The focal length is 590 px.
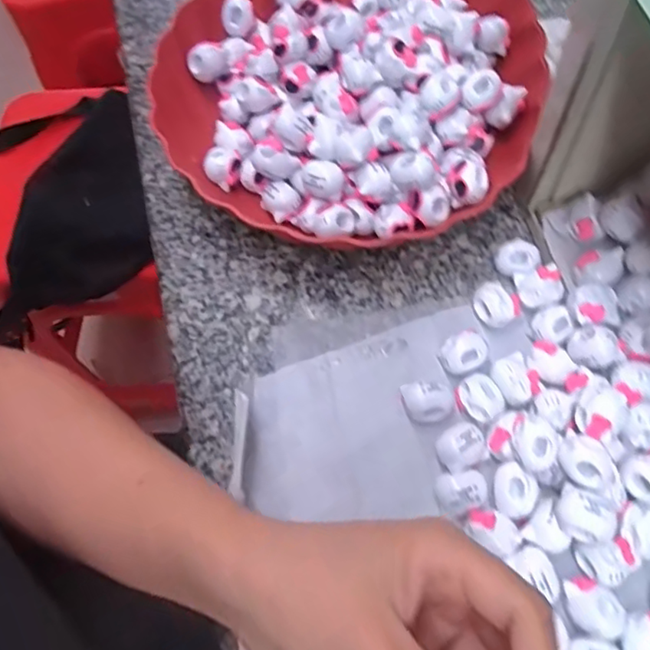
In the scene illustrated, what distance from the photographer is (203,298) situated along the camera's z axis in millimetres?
364

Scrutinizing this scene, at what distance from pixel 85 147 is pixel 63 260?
0.409 feet

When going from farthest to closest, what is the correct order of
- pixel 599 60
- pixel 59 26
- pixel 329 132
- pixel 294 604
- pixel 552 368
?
1. pixel 59 26
2. pixel 329 132
3. pixel 552 368
4. pixel 599 60
5. pixel 294 604

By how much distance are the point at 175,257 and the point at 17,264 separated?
0.369 meters

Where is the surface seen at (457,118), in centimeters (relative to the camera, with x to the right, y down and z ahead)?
(7.9, -12.4, 34.5)

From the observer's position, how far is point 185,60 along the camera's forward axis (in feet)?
1.299

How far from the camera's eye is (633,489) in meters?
0.273

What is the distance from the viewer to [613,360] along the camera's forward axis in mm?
291

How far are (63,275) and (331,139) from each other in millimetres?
439

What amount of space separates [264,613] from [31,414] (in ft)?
0.526

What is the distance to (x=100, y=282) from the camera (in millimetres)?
670

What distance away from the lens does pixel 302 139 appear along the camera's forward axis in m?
0.353

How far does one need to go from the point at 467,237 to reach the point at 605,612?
20.8cm

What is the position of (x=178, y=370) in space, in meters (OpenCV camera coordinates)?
(-0.083, 0.025, 0.349)

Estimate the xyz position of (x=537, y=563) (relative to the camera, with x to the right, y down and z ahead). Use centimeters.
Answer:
(9.8, 10.9, 27.4)

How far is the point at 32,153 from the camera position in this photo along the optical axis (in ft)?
2.604

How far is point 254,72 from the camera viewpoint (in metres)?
0.384

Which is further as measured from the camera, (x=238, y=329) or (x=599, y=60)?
(x=238, y=329)

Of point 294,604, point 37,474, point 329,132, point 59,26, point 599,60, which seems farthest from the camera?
point 59,26

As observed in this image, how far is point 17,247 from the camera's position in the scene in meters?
0.660

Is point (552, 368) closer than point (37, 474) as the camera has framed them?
No

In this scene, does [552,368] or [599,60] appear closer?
[599,60]

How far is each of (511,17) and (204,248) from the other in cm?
25.4
